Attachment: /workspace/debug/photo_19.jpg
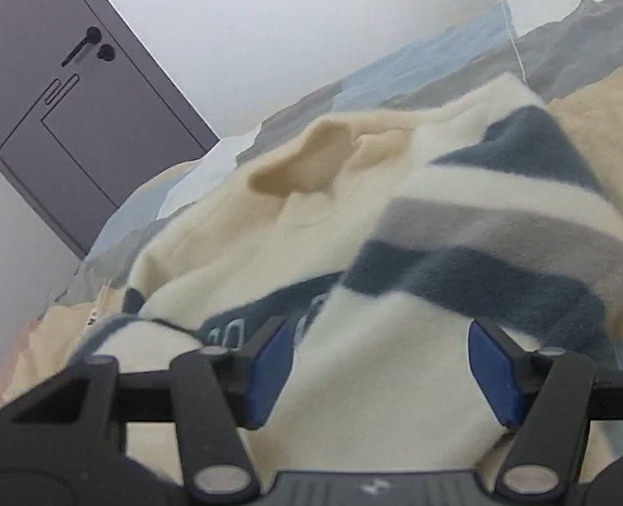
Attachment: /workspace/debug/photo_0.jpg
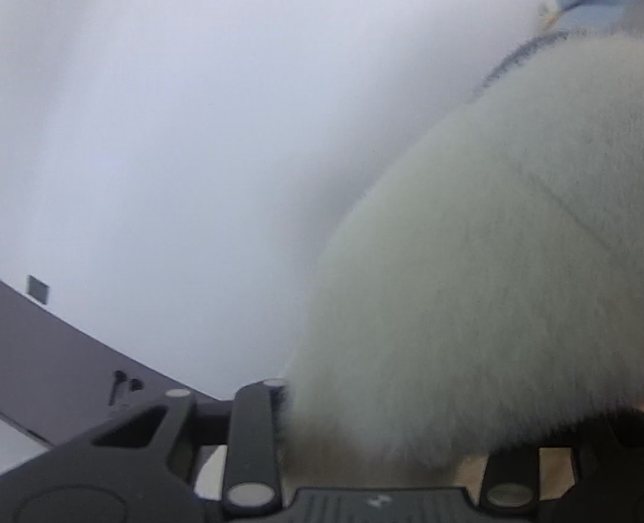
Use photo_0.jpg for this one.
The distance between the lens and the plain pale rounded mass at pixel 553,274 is 59 mm.
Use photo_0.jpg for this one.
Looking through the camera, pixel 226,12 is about 877 mm away.
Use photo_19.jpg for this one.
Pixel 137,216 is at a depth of 942 mm.
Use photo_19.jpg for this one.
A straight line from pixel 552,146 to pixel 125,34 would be 1305 mm long.
